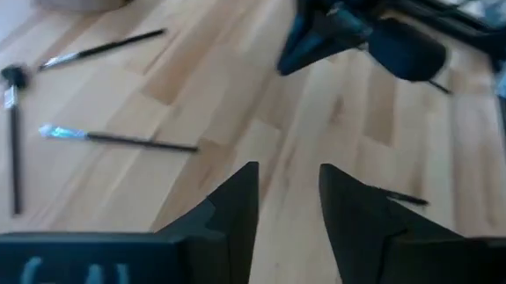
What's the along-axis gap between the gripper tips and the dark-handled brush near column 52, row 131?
~15.1cm
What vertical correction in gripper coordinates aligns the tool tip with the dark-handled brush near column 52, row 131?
down 3.8cm
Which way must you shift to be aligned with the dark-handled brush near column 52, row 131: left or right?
left
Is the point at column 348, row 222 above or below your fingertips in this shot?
below
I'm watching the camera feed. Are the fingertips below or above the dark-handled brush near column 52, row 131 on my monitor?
below
